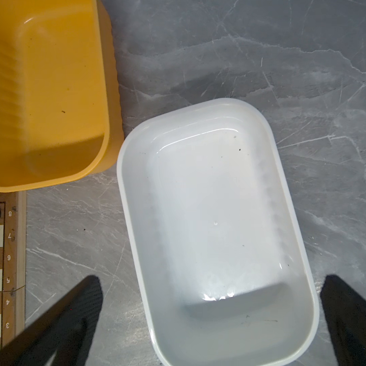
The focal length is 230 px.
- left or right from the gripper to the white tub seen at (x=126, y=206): left
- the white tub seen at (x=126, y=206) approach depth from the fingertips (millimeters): 122
